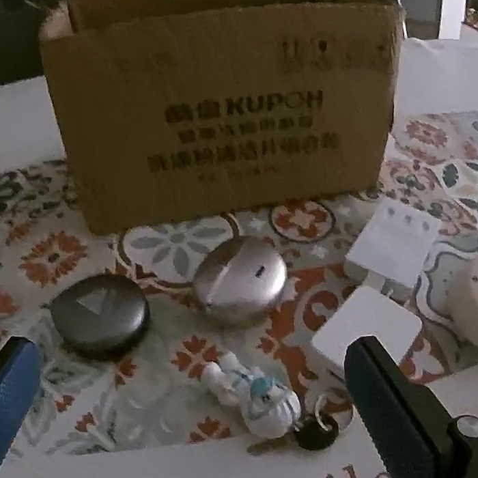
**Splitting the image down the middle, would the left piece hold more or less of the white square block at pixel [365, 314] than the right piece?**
less

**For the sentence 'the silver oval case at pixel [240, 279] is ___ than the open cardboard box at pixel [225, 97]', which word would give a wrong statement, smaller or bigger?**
bigger

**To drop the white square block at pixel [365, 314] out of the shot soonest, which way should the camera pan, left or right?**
left

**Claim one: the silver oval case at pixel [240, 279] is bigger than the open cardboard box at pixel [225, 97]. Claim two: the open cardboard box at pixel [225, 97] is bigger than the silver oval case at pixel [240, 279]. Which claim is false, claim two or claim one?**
claim one

